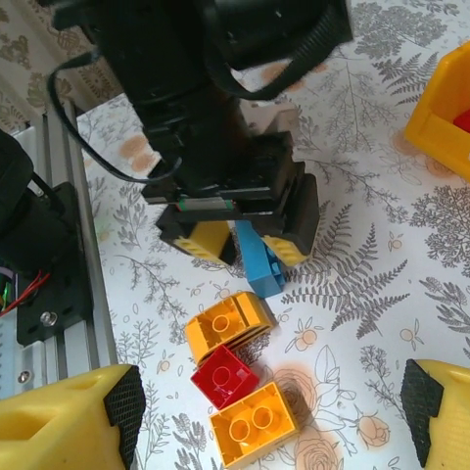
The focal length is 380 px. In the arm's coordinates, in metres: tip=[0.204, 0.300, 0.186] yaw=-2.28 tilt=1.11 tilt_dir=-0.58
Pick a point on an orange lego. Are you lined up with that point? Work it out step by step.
Orange lego: at (256, 425)
Going straight down, the gripper lands at: (346, 465)
Offset right in the picture ≈ -0.050 m
Offset up in the picture ≈ 0.022 m
Picture right, in the arm's axes = (cos(yaw), sin(yaw)) = (cos(-2.28), sin(-2.28)) = (-0.651, -0.759)
Picture up, in the arm's axes = (-sin(yaw), cos(yaw)) = (0.759, -0.651)
Move = offset right × picture right + offset up × picture up = -0.050 × (-0.651, -0.759) + 0.022 × (0.759, -0.651) = (0.049, 0.024) m
Target = tip + move = (0.204, 0.300) + (0.049, 0.024) = (0.253, 0.324) m
Length of the move = √(0.049² + 0.024²) = 0.055 m
Lined up (within 0.02 m)? 0.055 ≥ 0.02, so no
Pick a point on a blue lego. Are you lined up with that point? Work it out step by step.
Blue lego: at (261, 266)
Going straight down, the gripper lands at: (346, 465)
Offset right in the picture ≈ -0.043 m
Offset up in the picture ≈ 0.127 m
Picture right, in the arm's axes = (cos(yaw), sin(yaw)) = (cos(-2.28), sin(-2.28)) = (-0.651, -0.759)
Picture up, in the arm's axes = (-sin(yaw), cos(yaw)) = (0.759, -0.651)
Move = offset right × picture right + offset up × picture up = -0.043 × (-0.651, -0.759) + 0.127 × (0.759, -0.651) = (0.124, -0.050) m
Target = tip + move = (0.204, 0.300) + (0.124, -0.050) = (0.328, 0.250) m
Length of the move = √(0.124² + (-0.050)²) = 0.134 m
Lined up (within 0.02 m)? 0.134 ≥ 0.02, so no
